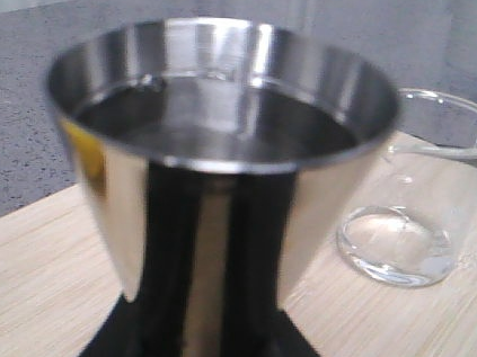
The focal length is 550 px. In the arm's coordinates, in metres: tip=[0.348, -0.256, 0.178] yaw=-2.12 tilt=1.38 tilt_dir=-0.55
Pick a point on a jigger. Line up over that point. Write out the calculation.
Jigger: pixel (222, 136)
Where the gripper would land: (197, 323)
Gap right in the picture ≈ 0.003 m
Gap up in the picture ≈ -0.001 m
Picture right, in the arm's axes = (cos(yaw), sin(yaw)) = (cos(-2.12), sin(-2.12)) = (-0.522, -0.853)
Picture up, in the arm's axes = (-sin(yaw), cos(yaw)) = (0.853, -0.522)
Move = gap right × picture right + gap up × picture up = 0.003 × (-0.522, -0.853) + (-0.001) × (0.853, -0.522) = (-0.002, -0.002) m
New position = tip + move = (0.348, -0.256) + (-0.002, -0.002) = (0.346, -0.258) m
Length of the move = √((-0.002)² + (-0.002)²) = 0.003 m
Already lined up (within 0.02 m)? 0.003 < 0.02, so yes
